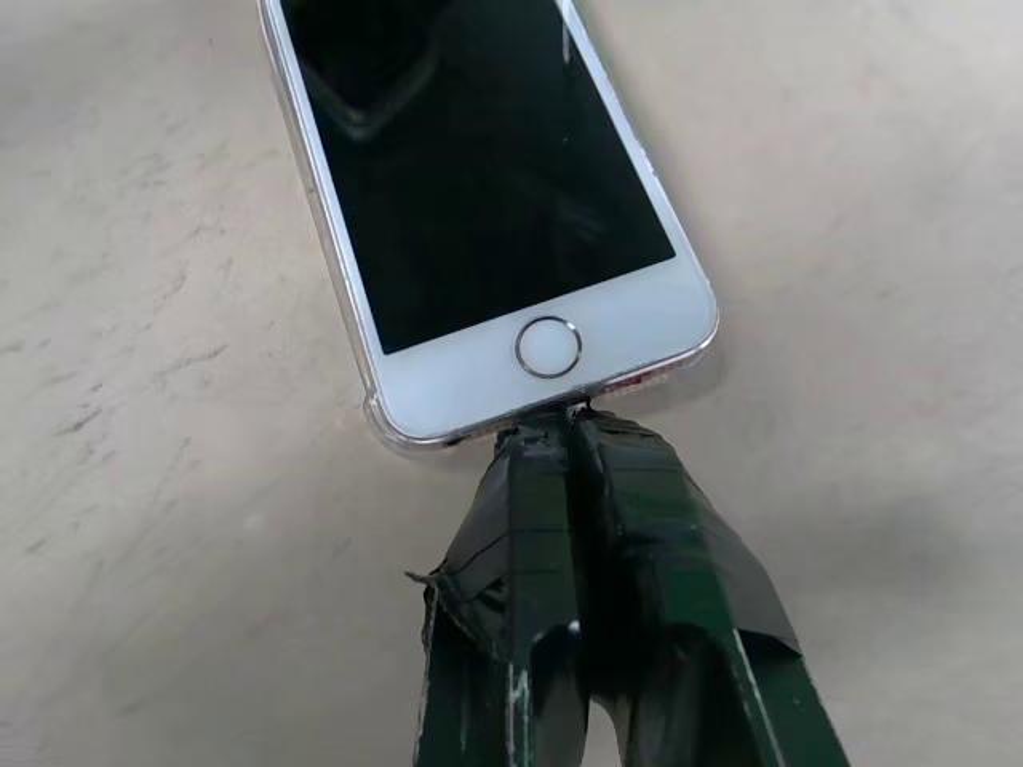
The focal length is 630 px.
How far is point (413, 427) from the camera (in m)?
0.10
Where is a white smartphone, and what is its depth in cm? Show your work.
Pixel: (517, 272)
Edge pixels: (320, 232), (635, 139)
Span in pixels = √((635 - 320)² + (232 - 139)²) = 328 px
Actual span ≈ 5.8 cm
Distance from the camera = focal length × actual span / span in pixels = 630 × 5.8 / 328 = 11.1 cm
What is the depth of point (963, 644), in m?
0.10
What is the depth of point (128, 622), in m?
0.10
